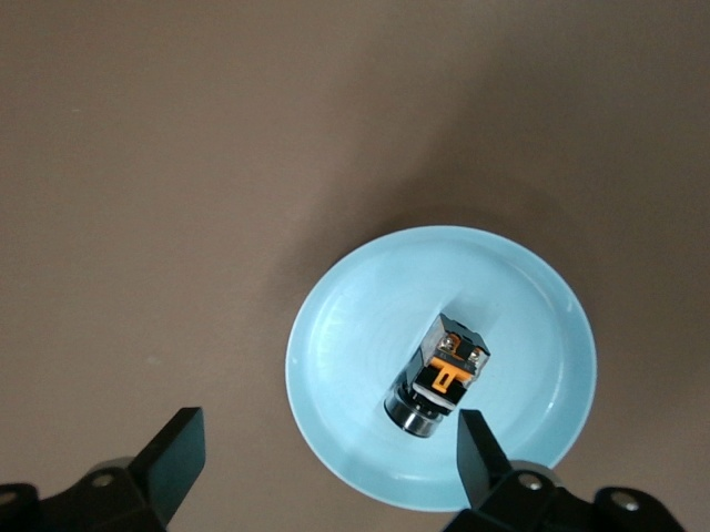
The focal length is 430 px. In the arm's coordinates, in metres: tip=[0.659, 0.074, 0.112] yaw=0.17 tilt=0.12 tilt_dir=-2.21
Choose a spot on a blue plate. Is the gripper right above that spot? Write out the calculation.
Blue plate: at (344, 366)
Where the gripper would land: (357, 341)
Offset right in the picture ≈ -0.009 m
Offset up in the picture ≈ -0.017 m
Picture right, in the arm's axes = (cos(yaw), sin(yaw)) = (cos(0.17), sin(0.17)) = (0.986, 0.169)
Picture up, in the arm's axes = (-sin(yaw), cos(yaw)) = (-0.169, 0.986)
Move = offset right × picture right + offset up × picture up = -0.009 × (0.986, 0.169) + (-0.017) × (-0.169, 0.986) = (-0.006, -0.018) m
Goal = tip + move = (0.659, 0.074) + (-0.006, -0.018) = (0.653, 0.056) m
Length of the move = √((-0.006)² + (-0.018)²) = 0.019 m
Lined up (within 0.02 m)? 0.019 < 0.02, so yes
